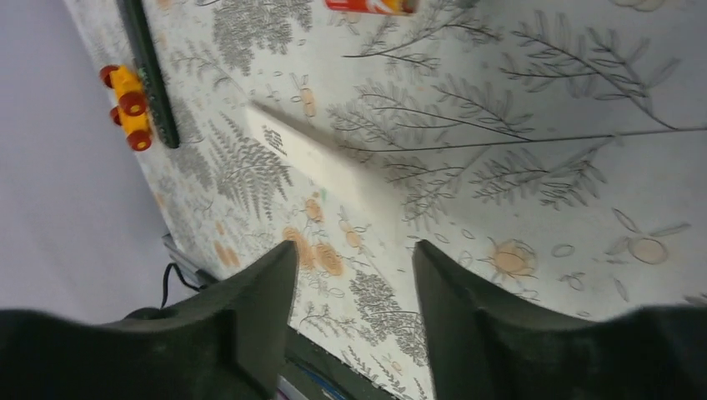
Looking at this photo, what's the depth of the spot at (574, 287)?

Around 13.6 cm.

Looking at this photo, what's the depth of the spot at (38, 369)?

Around 3.5 cm.

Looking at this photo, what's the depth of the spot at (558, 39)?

Around 10.7 cm.

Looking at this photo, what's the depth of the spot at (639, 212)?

Around 11.0 cm.

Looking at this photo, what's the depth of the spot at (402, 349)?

Around 24.3 cm.

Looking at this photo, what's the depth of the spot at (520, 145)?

Around 12.9 cm.

